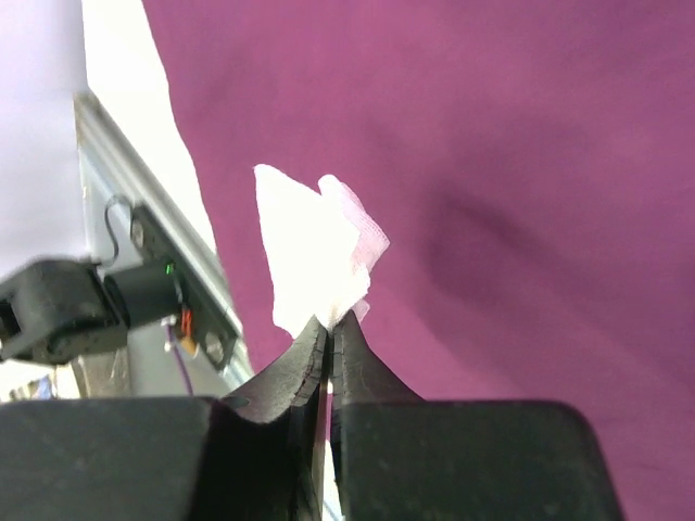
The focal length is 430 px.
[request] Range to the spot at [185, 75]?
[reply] Approximately 32.0 centimetres
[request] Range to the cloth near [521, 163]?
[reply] Approximately 16.1 centimetres
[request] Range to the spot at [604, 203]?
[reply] Approximately 14.5 centimetres
